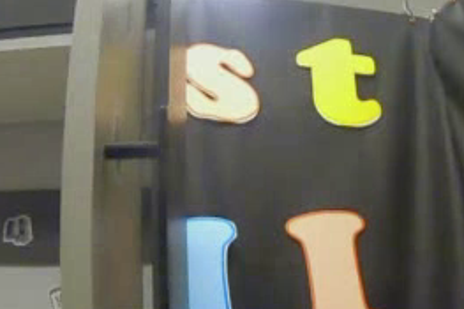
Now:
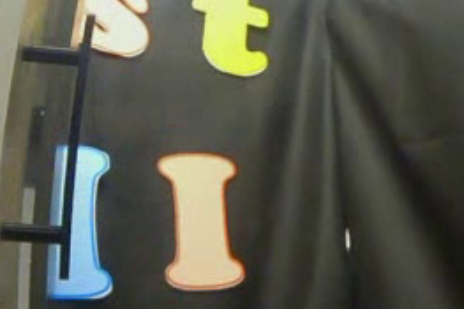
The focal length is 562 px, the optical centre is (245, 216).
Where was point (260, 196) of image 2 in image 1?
[392, 246]
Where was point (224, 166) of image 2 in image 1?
[353, 220]
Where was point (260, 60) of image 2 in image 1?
[373, 108]
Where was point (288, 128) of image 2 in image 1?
[412, 173]
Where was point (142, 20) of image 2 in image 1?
[248, 83]
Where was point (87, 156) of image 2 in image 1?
[211, 226]
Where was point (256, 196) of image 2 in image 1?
[388, 246]
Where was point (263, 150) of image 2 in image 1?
[390, 199]
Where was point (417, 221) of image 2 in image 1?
out of view
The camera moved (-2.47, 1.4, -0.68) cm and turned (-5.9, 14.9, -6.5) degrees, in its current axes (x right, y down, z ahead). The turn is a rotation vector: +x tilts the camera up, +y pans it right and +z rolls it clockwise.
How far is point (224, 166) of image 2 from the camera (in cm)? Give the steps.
Same point in image 1: (353, 220)
Lens distortion: too large to triangulate
Depth ≈ 107.5 cm
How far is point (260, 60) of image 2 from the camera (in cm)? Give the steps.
Same point in image 1: (373, 108)
Lens distortion: too large to triangulate
Depth ≈ 117.1 cm
